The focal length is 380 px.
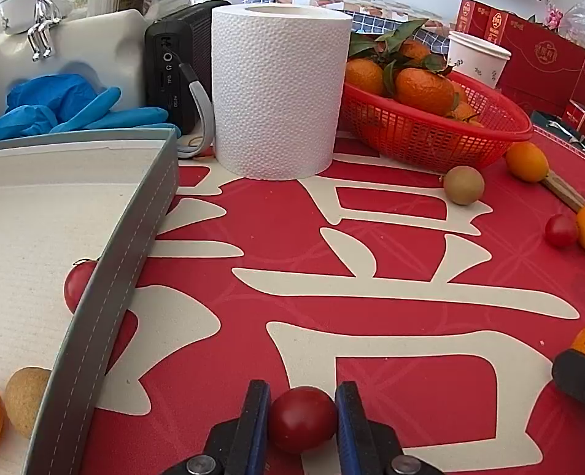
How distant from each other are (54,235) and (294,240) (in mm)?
127

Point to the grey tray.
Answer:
[113, 274]

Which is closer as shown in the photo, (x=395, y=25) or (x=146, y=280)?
(x=146, y=280)

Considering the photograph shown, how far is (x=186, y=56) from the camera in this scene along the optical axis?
0.728ft

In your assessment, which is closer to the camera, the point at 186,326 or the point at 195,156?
the point at 186,326

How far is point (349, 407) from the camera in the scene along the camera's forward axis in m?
0.094

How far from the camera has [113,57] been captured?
21.4 cm

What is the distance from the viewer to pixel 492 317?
0.157 metres

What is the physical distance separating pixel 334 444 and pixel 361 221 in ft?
0.395

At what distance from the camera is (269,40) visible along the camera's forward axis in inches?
6.64

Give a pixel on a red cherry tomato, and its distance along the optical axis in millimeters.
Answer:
(302, 419), 95 millimeters

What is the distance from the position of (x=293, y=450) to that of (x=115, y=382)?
0.071 metres

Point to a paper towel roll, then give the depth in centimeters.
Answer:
(279, 89), 18.7 centimeters

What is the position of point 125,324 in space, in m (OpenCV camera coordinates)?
(-0.068, 0.033, 0.140)

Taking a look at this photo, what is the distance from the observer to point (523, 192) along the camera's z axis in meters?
0.255

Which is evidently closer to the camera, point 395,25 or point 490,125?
point 490,125

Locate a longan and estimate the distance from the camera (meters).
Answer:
(27, 393), 0.086 meters

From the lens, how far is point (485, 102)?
294 mm

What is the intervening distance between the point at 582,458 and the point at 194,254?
199 mm

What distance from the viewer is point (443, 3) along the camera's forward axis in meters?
1.463

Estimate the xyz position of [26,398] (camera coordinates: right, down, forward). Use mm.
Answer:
(-81, 44, 85)
